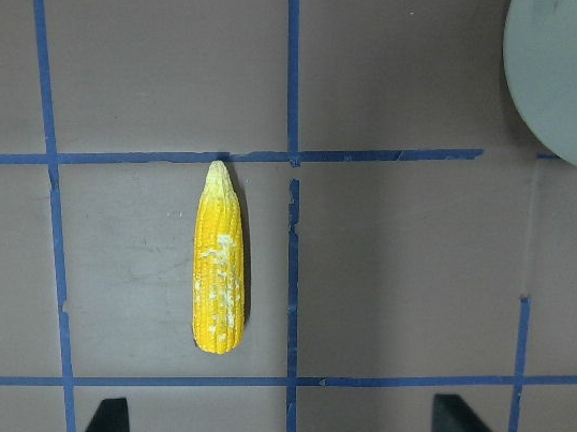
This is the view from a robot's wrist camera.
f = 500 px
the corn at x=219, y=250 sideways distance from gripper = 3.0 cm to the left
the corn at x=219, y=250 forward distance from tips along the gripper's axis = 30.3 cm
